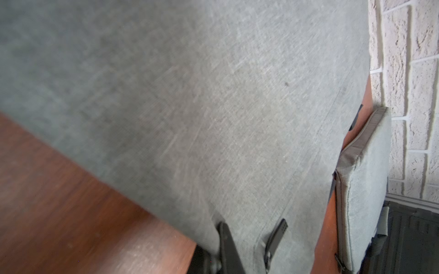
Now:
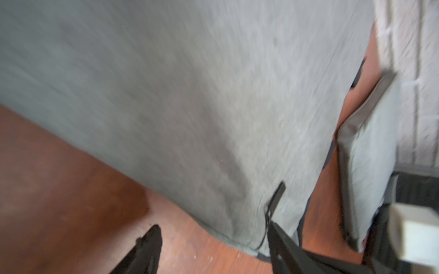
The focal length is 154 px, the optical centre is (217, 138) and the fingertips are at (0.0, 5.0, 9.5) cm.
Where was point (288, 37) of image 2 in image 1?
[298, 80]
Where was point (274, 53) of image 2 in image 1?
[285, 94]
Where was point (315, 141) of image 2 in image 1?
[317, 179]
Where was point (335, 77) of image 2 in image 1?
[336, 120]
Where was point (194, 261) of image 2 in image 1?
out of view
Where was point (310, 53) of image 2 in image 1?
[316, 97]
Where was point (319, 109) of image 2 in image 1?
[321, 148]
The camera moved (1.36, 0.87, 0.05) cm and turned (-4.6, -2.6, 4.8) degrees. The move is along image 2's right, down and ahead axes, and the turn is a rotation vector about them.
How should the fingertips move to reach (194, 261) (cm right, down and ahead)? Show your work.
Match in image 1: out of view, so can't triangulate
Depth by eye ≈ 12.6 cm
Right of the camera ≈ -1.8 cm
Down from the camera ≈ 9.5 cm
Offset = (right, down, depth) - fingertips = (-1.8, 9.5, 12.6) - (0.0, 5.0, 9.5) = (-1.8, 4.5, 3.1) cm
Between the fingers? no
